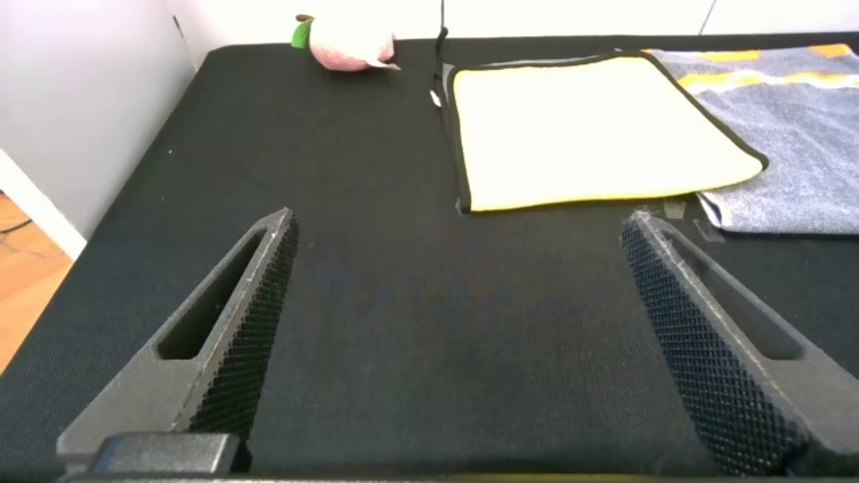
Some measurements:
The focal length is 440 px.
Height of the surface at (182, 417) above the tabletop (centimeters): 23
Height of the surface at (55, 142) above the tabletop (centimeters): 7
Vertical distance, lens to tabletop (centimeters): 30
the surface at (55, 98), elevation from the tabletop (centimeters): 9
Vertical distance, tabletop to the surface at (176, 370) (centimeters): 23
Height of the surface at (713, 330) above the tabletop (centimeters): 22
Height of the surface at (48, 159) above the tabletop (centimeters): 6
